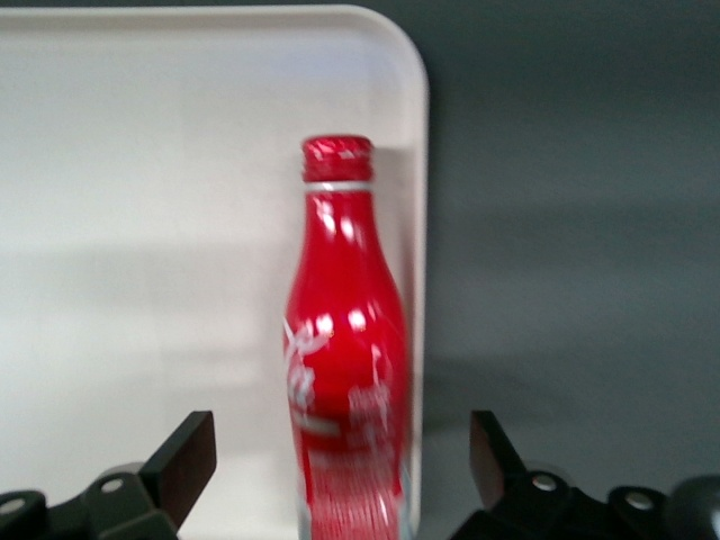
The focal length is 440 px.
Q1. From the camera, how far is the coke bottle, in cm? (Use None if it's out of view.)
A1. 16.8 centimeters.

Q2. How much distance lies between point 89,430 and the tray at 147,225, point to point, in cm? (Use None if it's out of view.)
A2. 11.5 centimeters.

